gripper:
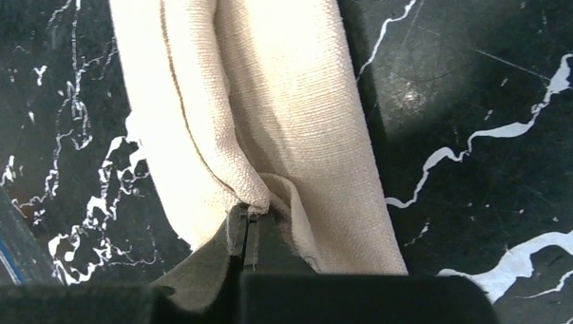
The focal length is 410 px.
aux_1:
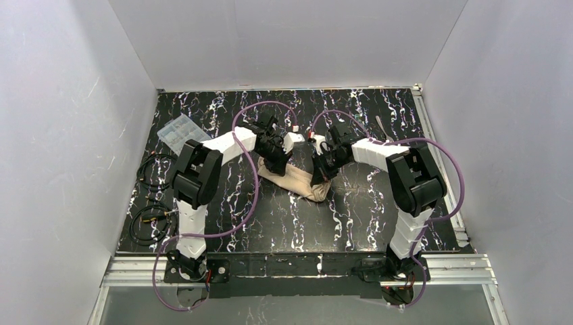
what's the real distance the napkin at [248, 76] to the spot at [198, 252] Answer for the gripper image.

Around 6.6 centimetres, point to point.

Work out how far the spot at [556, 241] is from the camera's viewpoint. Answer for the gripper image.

Maybe 11.5 centimetres.

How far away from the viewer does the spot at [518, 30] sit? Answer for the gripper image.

About 10.5 centimetres.

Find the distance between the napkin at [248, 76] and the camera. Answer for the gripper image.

It's roughly 14.0 centimetres from the lens.

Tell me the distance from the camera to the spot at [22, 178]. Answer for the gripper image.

It's about 28.4 centimetres away.

